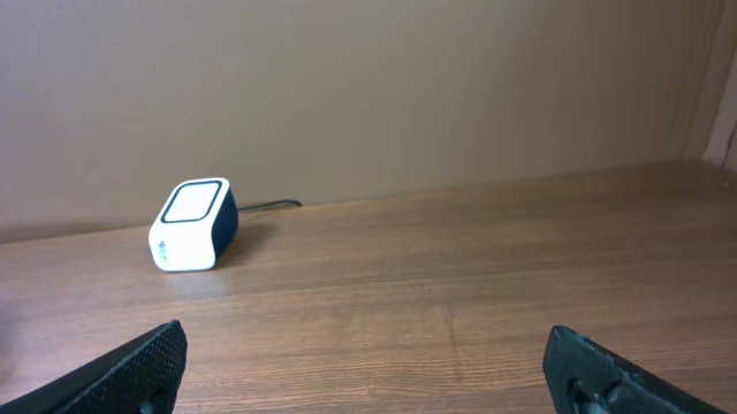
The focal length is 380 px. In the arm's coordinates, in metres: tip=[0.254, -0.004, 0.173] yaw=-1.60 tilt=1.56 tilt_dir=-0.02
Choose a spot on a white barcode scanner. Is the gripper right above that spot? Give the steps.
White barcode scanner: at (196, 224)
Going straight down, the gripper lands: below the picture
Error right in the picture ≈ -0.240 m
Error up in the picture ≈ 0.350 m
Picture right, in the arm's axes = (cos(yaw), sin(yaw)) = (cos(-1.60), sin(-1.60)) = (-0.029, -1.000)
Picture up, in the arm's axes = (-sin(yaw), cos(yaw)) = (1.000, -0.029)
Move = error right · picture right + error up · picture up = -0.240 · (-0.029, -1.000) + 0.350 · (1.000, -0.029) = (0.357, 0.230) m
Goal = tip + move = (0.254, -0.004) + (0.357, 0.230) = (0.611, 0.226) m
Distance to move = √(0.357² + 0.230²) = 0.425 m
Lined up (within 0.02 m)? 0.425 ≥ 0.02, so no
